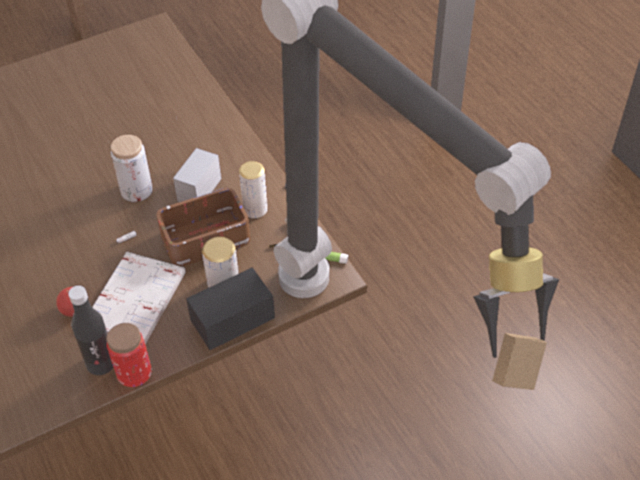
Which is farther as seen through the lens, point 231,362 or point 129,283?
point 231,362

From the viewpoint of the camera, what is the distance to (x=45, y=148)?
2.32 meters

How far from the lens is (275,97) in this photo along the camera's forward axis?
3.55 metres

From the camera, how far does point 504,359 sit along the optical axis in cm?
159.8

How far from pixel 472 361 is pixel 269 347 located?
0.59 meters

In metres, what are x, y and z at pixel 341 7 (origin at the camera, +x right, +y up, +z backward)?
(0.086, 0.930, -3.890)

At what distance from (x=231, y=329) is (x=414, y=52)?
2.05m

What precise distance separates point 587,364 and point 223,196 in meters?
1.27

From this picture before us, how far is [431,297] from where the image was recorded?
9.708ft

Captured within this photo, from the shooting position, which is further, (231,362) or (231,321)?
(231,362)

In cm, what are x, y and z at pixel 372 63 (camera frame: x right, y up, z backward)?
(8.0, 27.0, -148.8)

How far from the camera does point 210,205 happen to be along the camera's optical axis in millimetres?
2142

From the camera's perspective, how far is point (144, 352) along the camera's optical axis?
1.84 metres

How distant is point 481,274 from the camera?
3013 mm

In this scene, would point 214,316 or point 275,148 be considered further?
point 275,148

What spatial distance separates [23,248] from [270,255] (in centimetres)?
54.1

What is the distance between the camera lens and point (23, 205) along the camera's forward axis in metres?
2.21
